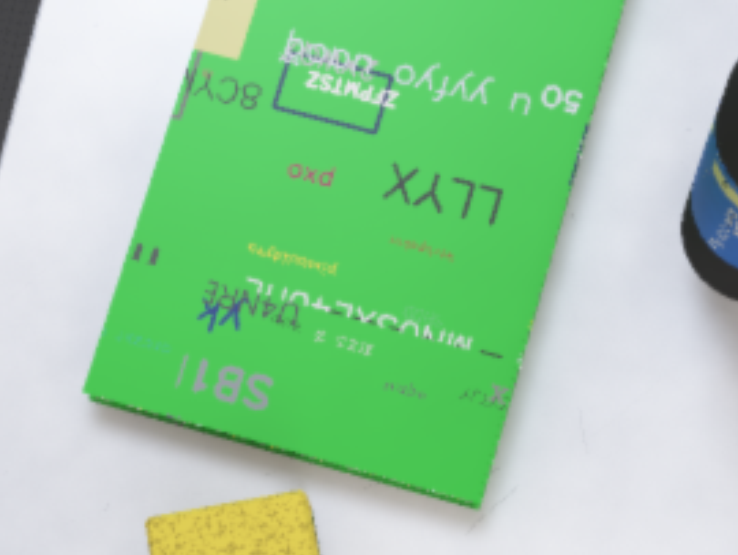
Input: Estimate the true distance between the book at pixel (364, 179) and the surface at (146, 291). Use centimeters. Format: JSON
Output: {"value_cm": 9.7}
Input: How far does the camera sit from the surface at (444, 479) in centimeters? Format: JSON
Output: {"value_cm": 81.9}
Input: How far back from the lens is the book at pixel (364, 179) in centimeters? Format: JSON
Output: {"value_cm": 85.3}
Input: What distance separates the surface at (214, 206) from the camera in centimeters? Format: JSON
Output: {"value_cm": 85.3}
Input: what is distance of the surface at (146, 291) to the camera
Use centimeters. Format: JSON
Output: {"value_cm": 84.4}
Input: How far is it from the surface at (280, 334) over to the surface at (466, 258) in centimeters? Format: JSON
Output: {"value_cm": 7.8}
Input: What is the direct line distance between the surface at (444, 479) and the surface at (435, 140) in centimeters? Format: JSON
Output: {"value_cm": 13.5}
